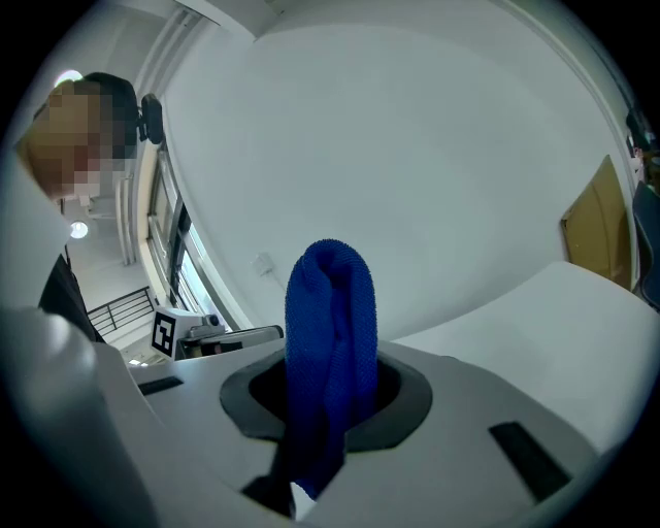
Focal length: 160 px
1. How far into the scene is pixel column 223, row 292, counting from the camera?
approx. 150.1 cm
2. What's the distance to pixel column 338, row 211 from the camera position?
approx. 50.7 cm
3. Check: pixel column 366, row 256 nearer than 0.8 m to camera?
yes
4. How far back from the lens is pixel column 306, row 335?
approx. 7.0 cm
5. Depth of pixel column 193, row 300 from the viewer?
approx. 190.1 cm
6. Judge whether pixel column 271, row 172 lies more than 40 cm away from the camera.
yes
